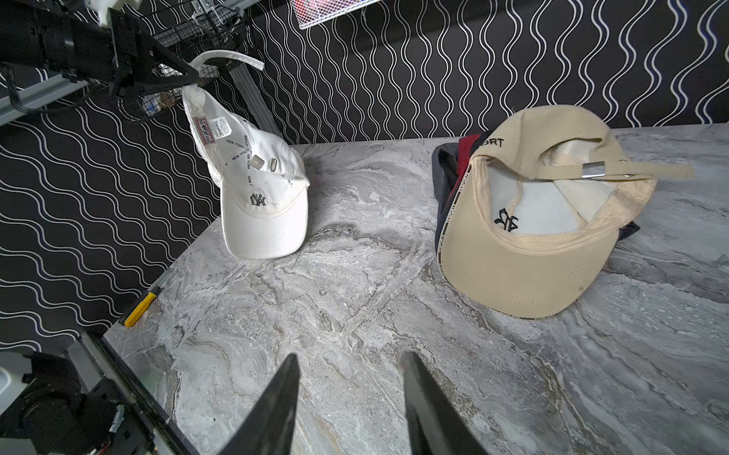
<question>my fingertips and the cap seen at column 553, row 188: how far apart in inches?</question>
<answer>14.9 inches.</answer>
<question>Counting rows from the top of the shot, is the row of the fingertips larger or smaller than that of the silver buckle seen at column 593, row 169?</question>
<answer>Larger.</answer>
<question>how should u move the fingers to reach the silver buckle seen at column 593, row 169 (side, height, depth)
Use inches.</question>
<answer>Right 11.6 inches; up 0.1 inches; forward 9.8 inches.</answer>
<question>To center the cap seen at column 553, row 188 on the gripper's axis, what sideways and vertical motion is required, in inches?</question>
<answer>Right 10.5 inches; down 1.1 inches.</answer>
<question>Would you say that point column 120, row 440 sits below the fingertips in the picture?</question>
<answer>Yes.</answer>
